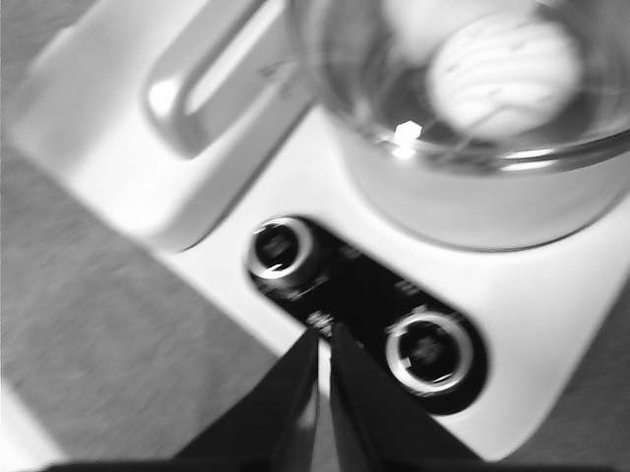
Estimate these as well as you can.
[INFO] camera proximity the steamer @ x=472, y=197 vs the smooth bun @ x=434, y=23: the steamer
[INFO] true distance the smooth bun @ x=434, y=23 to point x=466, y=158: 9.0 centimetres
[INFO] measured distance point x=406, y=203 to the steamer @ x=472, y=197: 3.7 centimetres
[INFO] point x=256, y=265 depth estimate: 21.8 centimetres
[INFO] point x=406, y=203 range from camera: 19.4 centimetres
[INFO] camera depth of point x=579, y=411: 23.0 centimetres
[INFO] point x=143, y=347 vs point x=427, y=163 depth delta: 15.3 centimetres
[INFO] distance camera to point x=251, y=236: 22.4 centimetres
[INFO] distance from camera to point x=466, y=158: 14.2 centimetres
